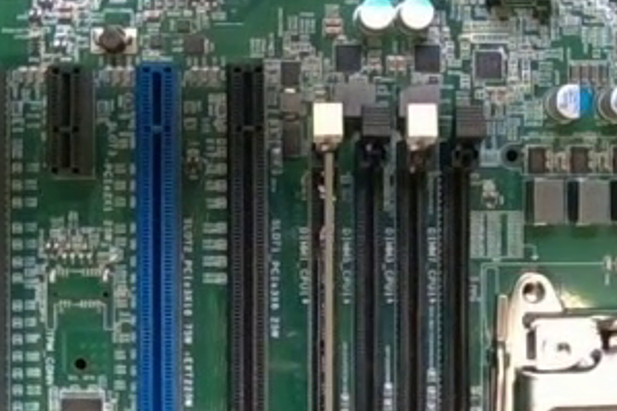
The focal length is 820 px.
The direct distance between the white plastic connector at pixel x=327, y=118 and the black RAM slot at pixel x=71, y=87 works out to 0.061 m.
